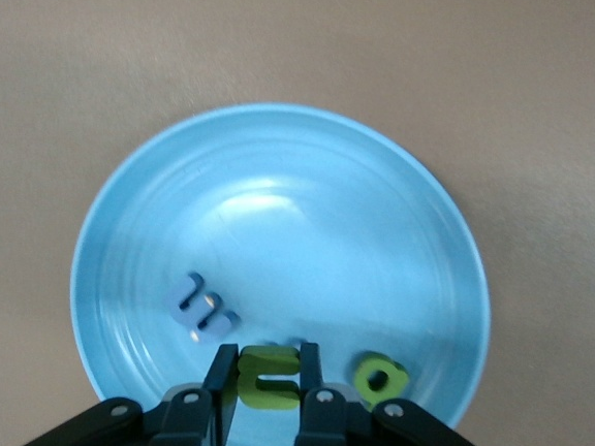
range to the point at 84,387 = 9 inches.
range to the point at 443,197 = 7 inches.
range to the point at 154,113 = 8 inches.
